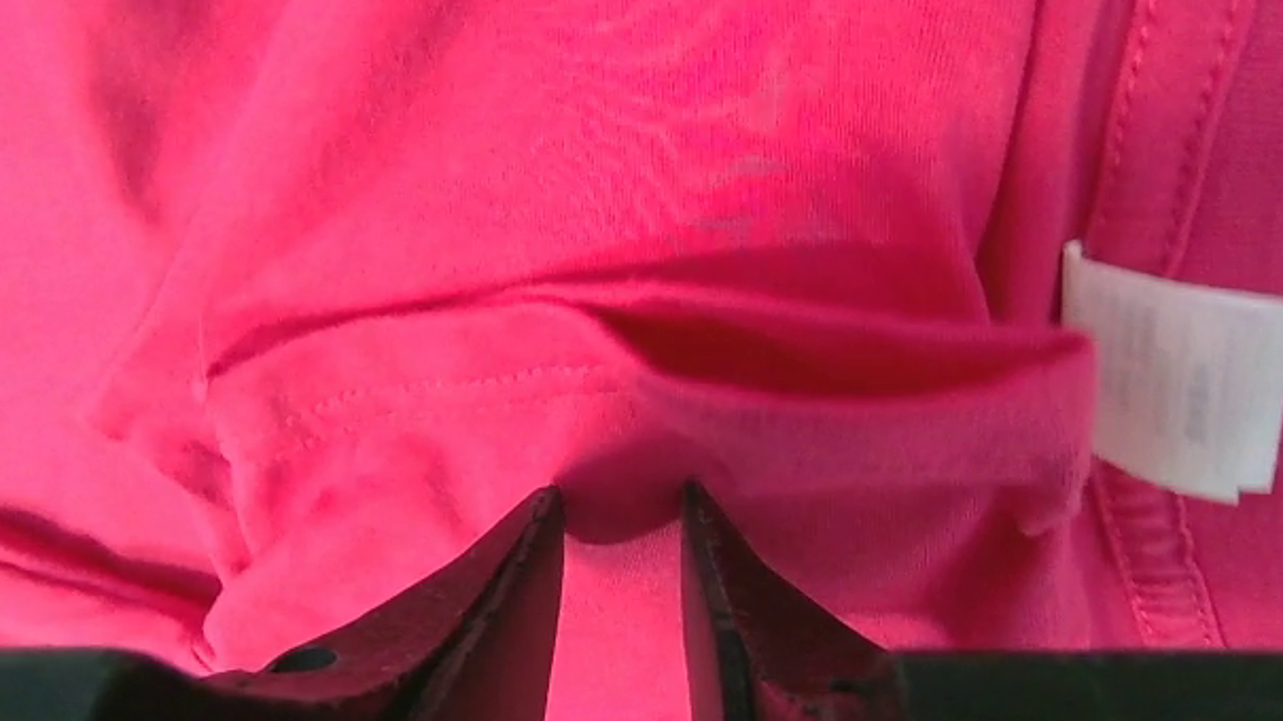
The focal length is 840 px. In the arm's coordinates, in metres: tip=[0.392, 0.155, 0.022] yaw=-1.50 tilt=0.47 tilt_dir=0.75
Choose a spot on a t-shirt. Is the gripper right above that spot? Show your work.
T-shirt: at (380, 219)
Going straight down, the gripper lands at: (618, 508)
Gap right in the picture: about -0.033 m
Gap up in the picture: about 0.052 m
Picture right, in the arm's axes = (cos(yaw), sin(yaw)) = (cos(-1.50), sin(-1.50)) = (0.071, -0.997)
Picture up, in the arm's axes = (-sin(yaw), cos(yaw)) = (0.997, 0.071)
Move = gap right * picture right + gap up * picture up = -0.033 * (0.071, -0.997) + 0.052 * (0.997, 0.071) = (0.050, 0.037) m
New position = tip + move = (0.392, 0.155) + (0.050, 0.037) = (0.442, 0.192) m
Distance to move = sqrt(0.050^2 + 0.037^2) = 0.062 m
Lined up (within 0.02 m)? 0.062 >= 0.02, so no
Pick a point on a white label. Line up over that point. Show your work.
White label: at (1194, 357)
Going straight down, the gripper lands at: (618, 508)
Gap right in the picture: about 0.075 m
Gap up in the picture: about 0.050 m
Picture right, in the arm's axes = (cos(yaw), sin(yaw)) = (cos(-1.50), sin(-1.50)) = (0.071, -0.997)
Picture up, in the arm's axes = (-sin(yaw), cos(yaw)) = (0.997, 0.071)
Move = gap right * picture right + gap up * picture up = 0.075 * (0.071, -0.997) + 0.050 * (0.997, 0.071) = (0.055, -0.071) m
New position = tip + move = (0.392, 0.155) + (0.055, -0.071) = (0.447, 0.084) m
Distance to move = sqrt(0.055^2 + (-0.071)^2) = 0.090 m
Already lined up (within 0.02 m)? 0.090 >= 0.02, so no
